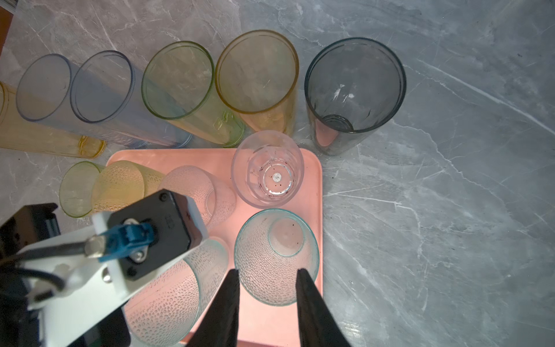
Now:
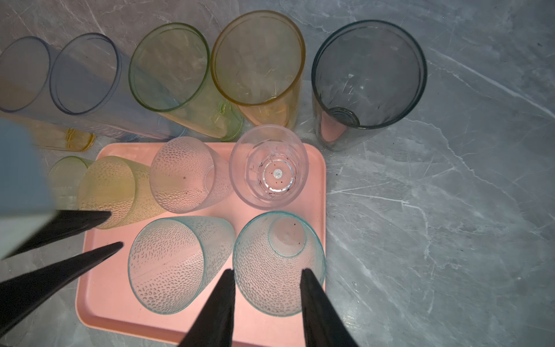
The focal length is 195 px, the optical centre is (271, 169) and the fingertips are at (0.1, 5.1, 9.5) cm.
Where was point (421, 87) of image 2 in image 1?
[401, 96]
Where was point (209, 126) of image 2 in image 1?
[213, 132]
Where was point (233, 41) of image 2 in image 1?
[235, 56]
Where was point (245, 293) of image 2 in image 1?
[246, 285]
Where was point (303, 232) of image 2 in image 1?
[301, 233]
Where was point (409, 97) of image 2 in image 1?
[392, 105]
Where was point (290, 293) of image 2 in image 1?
[288, 286]
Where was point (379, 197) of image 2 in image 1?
[373, 198]
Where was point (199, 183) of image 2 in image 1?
[204, 187]
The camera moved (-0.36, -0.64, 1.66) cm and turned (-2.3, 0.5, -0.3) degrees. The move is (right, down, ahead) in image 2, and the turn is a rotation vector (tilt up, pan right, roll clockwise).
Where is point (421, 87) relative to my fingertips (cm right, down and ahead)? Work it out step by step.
Match in image 1: (401, 96)
Lens distortion: small
Corrected for the turn = (401, 96) rotated by (2.3, -0.5, 0.3) degrees = (401, 88)
Disparity in x = 401 - 421 = -20 px
Pixels from centre = 401 - 271 = 130 px
Depth = (focal length * move right - pixels from centre * move ahead) / disparity = (195 * (-0.36) - 130 * 1.66) / (-20) = (-70.2 - 215.8) / (-20) = -286 / (-20) = 14.3 cm
Right of the camera: about 11.0 cm
Down from the camera: about -5.6 cm
From the fingertips = (right, down, depth) - fingertips = (11.0, -5.6, 14.3) - (0.1, 5.1, 9.5) = (10.9, -10.7, 4.8) cm
Would the fingertips close on that exact spot? no
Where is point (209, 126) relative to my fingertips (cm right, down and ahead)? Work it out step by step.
Match in image 1: (213, 132)
Lens distortion: small
Corrected for the turn = (213, 132) rotated by (2.3, -0.5, 0.3) degrees = (211, 123)
Disparity in y = 123 - 126 = -3 px, too small to triangulate
Depth: about 23.4 cm
Right of the camera: about -7.5 cm
Down from the camera: about -4.9 cm
From the fingertips = (right, down, depth) - fingertips = (-7.5, -4.9, 23.4) - (0.1, 5.1, 9.5) = (-7.6, -10.0, 13.9) cm
Would the fingertips close on that exact spot? no
